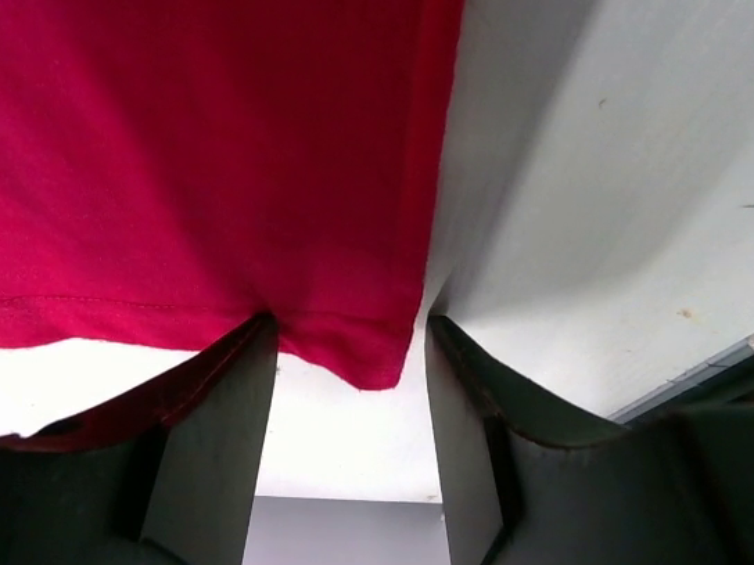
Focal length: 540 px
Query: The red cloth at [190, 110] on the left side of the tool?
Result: Yes.
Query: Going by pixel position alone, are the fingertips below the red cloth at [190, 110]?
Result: Yes.
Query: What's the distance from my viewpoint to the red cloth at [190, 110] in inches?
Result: Around 3.3 inches.
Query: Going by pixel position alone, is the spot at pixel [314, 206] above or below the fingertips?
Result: Above.
